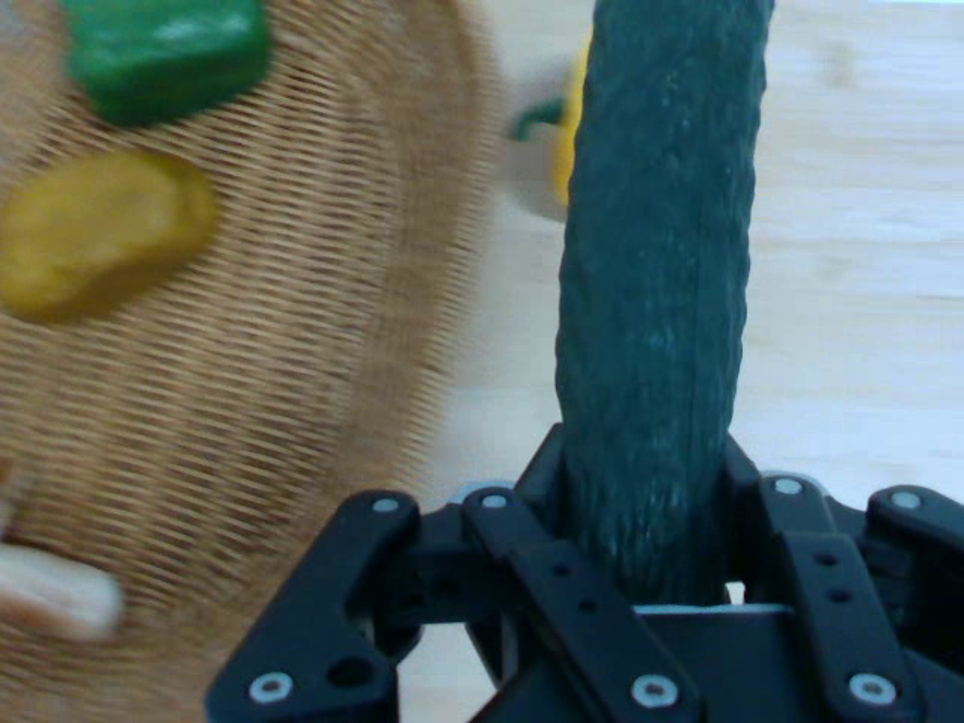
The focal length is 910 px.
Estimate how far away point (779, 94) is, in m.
0.405
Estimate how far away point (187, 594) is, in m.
0.348
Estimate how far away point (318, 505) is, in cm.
35.4
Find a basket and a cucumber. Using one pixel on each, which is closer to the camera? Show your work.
Basket: pixel (226, 424), depth ≈ 36.2 cm
Cucumber: pixel (654, 286), depth ≈ 15.9 cm
Comparison: 15.9 < 36.2
Closer: cucumber
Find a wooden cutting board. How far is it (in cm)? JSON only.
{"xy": [857, 243], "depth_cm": 38.5}
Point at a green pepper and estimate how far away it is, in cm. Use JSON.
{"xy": [166, 51], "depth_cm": 35.7}
